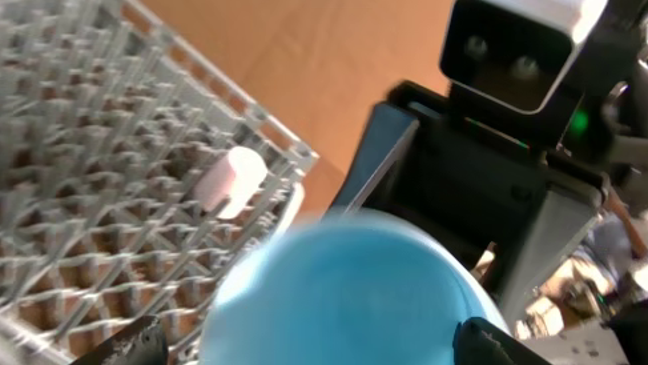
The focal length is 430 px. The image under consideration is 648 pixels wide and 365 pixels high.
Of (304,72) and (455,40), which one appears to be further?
(304,72)

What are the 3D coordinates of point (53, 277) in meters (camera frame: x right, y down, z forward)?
(-0.270, 0.095, 0.423)

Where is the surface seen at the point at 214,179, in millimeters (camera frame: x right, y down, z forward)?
(-147, -4, 579)

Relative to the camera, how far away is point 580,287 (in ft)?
5.440

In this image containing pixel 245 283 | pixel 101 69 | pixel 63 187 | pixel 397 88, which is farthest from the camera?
pixel 101 69

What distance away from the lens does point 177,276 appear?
51.6 centimetres

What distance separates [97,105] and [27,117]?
0.326 feet

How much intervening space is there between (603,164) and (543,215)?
9.4 centimetres

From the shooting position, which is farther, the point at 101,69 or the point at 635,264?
the point at 635,264

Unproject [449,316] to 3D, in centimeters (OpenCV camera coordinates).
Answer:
(3.2, 3.4, 11.1)

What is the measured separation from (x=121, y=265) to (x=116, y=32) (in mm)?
384

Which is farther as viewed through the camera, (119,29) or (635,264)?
(635,264)

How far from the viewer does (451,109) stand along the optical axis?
19.2 cm

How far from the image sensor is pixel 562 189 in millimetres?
168

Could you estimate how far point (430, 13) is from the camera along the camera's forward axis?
2.530 feet

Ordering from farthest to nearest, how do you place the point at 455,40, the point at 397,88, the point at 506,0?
1. the point at 397,88
2. the point at 455,40
3. the point at 506,0

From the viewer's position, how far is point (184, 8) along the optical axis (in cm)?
83.8

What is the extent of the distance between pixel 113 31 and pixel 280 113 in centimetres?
36.3

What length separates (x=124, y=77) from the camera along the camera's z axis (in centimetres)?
64.5

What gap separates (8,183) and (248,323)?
46.4 cm

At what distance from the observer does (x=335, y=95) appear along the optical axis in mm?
883

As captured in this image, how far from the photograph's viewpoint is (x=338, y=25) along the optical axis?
80.9 centimetres

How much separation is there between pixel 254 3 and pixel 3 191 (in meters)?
0.549
